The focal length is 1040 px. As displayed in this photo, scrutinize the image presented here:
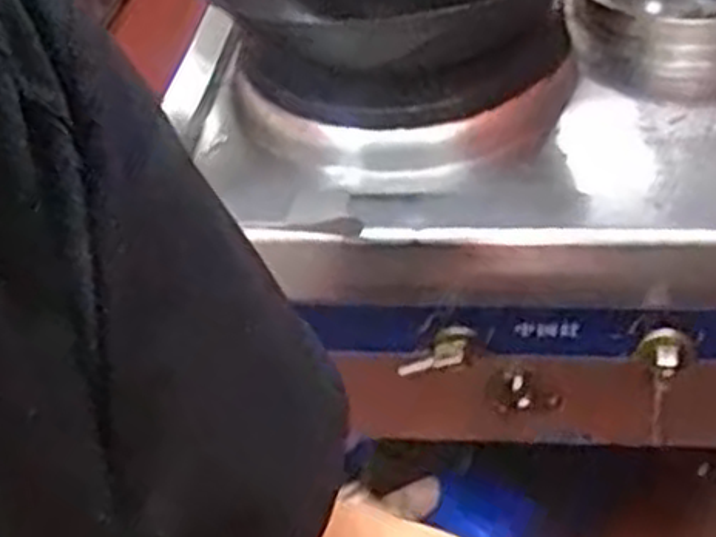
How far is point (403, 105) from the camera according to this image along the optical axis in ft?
3.747

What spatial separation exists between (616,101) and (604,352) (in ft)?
1.212

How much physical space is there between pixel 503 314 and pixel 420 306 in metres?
0.089

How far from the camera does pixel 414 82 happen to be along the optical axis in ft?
3.778

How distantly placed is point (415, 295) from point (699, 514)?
1.878 ft

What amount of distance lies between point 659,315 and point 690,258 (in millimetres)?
66

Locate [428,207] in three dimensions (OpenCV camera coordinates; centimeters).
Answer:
(7.1, -6.2, 104.8)

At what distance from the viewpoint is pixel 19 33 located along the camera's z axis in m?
0.252

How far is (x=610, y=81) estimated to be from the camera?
1.311m

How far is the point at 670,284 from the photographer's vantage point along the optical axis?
41.77 inches

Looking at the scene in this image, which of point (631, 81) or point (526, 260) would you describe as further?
point (631, 81)

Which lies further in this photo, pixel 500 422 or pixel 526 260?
pixel 500 422

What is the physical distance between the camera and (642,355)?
1.083 metres

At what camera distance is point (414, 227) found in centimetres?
103.4

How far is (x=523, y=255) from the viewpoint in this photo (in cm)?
105.8

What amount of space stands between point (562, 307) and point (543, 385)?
0.103 m

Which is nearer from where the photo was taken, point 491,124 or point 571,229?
point 571,229

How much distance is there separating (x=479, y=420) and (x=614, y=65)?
0.482 metres

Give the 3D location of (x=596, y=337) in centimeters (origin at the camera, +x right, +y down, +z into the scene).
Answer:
(25.2, 7.2, 110.2)

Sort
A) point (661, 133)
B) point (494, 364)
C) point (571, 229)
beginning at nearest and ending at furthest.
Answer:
point (571, 229), point (494, 364), point (661, 133)

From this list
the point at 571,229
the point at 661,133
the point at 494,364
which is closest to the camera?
the point at 571,229

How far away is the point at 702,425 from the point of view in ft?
4.073

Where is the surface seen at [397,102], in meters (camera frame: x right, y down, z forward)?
(0.044, -0.185, 1.149)
